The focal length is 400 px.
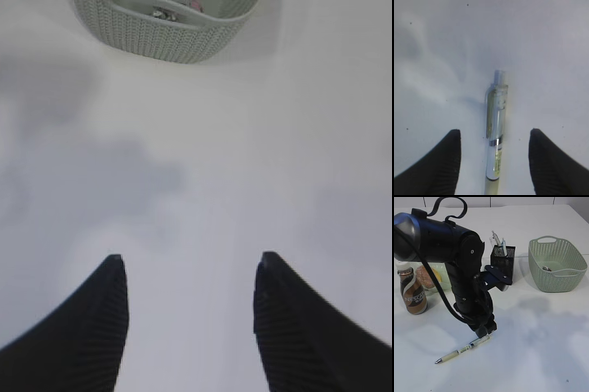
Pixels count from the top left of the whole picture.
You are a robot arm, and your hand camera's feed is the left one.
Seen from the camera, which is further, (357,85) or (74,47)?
(357,85)

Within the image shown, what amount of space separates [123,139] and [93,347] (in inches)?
10.89

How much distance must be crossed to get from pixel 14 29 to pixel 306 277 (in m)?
0.332

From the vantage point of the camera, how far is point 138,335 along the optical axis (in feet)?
1.043

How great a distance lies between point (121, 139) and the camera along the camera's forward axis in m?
0.344

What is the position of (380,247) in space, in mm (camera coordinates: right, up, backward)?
(171, -48, -378)

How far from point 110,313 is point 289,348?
0.137 ft

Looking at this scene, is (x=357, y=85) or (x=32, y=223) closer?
(x=32, y=223)

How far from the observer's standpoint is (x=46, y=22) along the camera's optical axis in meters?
0.349

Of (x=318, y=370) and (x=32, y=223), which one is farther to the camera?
(x=32, y=223)

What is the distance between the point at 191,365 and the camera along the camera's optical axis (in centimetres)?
32.3

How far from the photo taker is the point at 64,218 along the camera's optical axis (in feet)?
1.056

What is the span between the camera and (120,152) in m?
0.342

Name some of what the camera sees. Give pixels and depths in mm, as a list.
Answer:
- basket (168, 33): 303 mm

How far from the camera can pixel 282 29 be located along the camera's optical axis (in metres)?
0.401

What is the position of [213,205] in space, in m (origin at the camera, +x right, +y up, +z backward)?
(0.015, -0.008, -0.351)

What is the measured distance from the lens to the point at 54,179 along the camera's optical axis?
326 mm

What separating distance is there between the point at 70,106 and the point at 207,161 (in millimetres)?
127
